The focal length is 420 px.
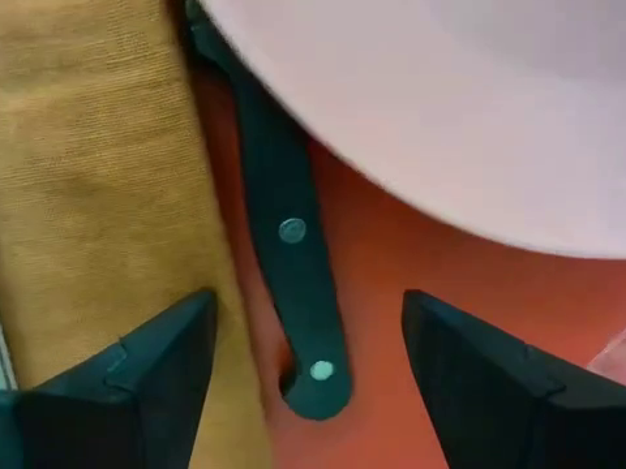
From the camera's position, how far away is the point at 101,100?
0.287ft

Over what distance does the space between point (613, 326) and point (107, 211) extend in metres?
0.150

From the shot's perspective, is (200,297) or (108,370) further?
(200,297)

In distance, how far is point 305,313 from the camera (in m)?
0.114

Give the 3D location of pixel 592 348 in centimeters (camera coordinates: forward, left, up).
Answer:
(13.7, -8.6, -3.5)

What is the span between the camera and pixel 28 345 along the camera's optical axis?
9.8 cm

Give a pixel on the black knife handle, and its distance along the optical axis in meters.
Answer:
(294, 280), 0.111 meters

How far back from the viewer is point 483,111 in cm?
10.2

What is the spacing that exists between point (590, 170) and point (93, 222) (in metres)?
0.120

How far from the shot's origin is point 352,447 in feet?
0.433

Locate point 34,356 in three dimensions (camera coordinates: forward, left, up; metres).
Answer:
(0.098, 0.069, -0.030)

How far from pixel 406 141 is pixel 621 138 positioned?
0.193ft

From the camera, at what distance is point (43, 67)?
85 mm

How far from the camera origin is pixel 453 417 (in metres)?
0.085

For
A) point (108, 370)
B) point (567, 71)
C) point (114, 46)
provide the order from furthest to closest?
1. point (567, 71)
2. point (114, 46)
3. point (108, 370)

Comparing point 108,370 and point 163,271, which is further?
point 163,271

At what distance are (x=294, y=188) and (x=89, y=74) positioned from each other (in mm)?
52

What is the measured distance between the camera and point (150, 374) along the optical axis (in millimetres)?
61
